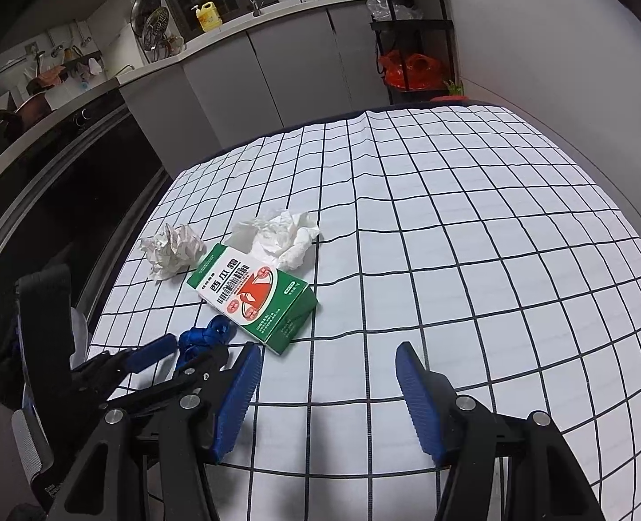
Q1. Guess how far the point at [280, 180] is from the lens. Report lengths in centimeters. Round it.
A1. 35

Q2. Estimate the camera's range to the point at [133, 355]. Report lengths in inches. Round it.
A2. 7

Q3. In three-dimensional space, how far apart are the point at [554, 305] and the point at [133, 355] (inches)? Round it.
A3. 13

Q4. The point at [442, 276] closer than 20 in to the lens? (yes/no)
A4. yes

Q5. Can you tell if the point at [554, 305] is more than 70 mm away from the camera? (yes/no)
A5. yes

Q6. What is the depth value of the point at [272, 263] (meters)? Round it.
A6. 0.24

